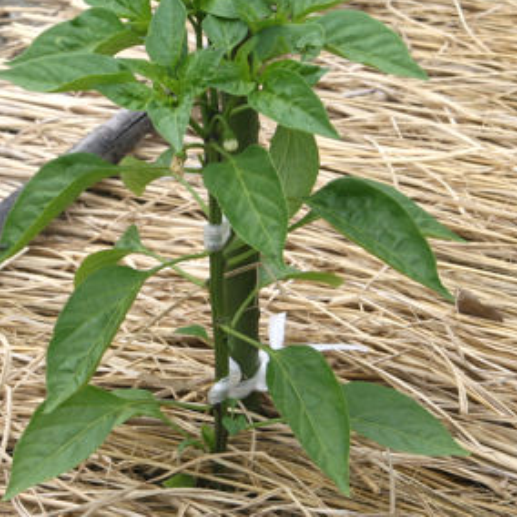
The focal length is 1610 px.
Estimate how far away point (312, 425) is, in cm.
87.1
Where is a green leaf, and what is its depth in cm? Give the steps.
Location: (70, 434)
Edge pixels: (4, 496), (150, 395)
Span in the image = sqrt((150 - 4)^2 + (496 - 395)^2) = 178 px
True span: about 10.0 cm
Depth = focal length * true span / span in the image = 1610 * 10.0 / 178 = 90.4 cm
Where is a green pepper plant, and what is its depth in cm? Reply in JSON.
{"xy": [230, 182], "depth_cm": 84.5}
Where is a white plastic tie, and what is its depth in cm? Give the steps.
Location: (259, 377)
Edge pixels: (208, 394), (363, 344)
Span in the image = sqrt((363 - 208)^2 + (394 - 344)^2) = 163 px
True span: about 10.1 cm
Depth = focal length * true span / span in the image = 1610 * 10.1 / 163 = 99.8 cm
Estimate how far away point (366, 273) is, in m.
1.166
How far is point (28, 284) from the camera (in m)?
1.187
